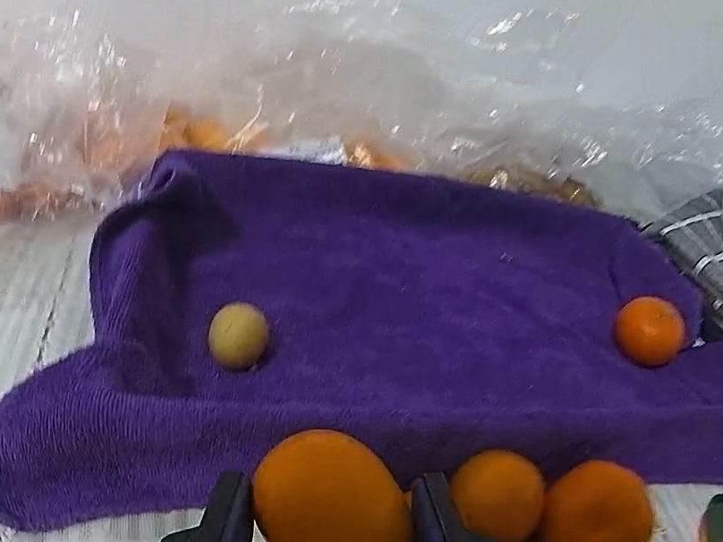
Which way, left or right in the camera's view, would the oval orange fruit at x=596, y=523 move if kicked on the side turned toward the small yellowish round fruit at x=238, y=337?
A. right
B. left

A

If you guide a person sharing the camera's view toward the oval orange fruit at x=596, y=523 by clock directions, with 12 straight ahead, is it closer to 9 o'clock or 3 o'clock?
A. 3 o'clock
B. 9 o'clock

A

Taking image rows numbered from the top, is the row of the oval orange fruit at x=596, y=523 minus the row of the small yellowish round fruit at x=238, y=337 negative or positive?
A. positive
B. negative

A

